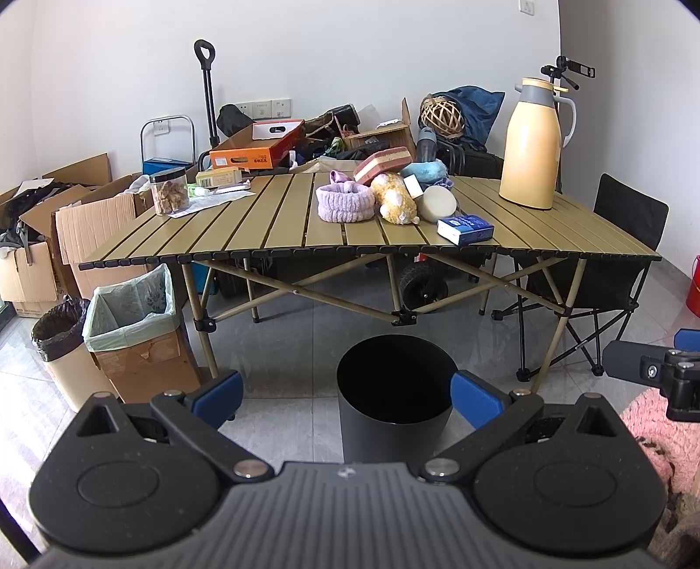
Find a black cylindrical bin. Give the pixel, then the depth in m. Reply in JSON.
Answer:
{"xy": [395, 393], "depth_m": 0.704}

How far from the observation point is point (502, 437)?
0.07m

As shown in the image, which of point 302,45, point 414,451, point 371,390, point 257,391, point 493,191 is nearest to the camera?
point 414,451

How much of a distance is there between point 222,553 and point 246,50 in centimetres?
161.3

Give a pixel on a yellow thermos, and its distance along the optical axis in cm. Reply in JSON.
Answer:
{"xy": [531, 144], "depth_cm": 59.9}

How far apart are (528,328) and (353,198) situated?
91.8cm

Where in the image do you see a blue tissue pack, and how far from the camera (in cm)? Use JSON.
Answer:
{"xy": [464, 229], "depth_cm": 45.3}

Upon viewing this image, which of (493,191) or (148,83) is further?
(148,83)

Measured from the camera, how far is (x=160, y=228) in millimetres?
556

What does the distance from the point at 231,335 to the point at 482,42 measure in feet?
5.60

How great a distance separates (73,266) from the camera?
92.0 centimetres

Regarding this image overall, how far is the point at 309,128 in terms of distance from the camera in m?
1.23

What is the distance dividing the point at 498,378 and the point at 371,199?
683mm

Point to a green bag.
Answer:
(132, 324)

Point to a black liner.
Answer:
[61, 336]

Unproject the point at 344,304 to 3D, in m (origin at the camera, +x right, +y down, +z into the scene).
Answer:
(-0.007, 0.022, 0.595)

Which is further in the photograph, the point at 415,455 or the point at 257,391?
the point at 257,391

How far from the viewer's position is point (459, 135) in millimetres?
1222

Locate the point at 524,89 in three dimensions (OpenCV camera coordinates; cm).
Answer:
(41.3, -47.2, 57.2)

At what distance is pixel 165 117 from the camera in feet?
3.98

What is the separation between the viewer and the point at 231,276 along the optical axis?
46.42 inches

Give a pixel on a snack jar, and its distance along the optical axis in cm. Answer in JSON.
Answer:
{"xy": [169, 190], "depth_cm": 61.1}

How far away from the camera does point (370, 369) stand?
0.65 m
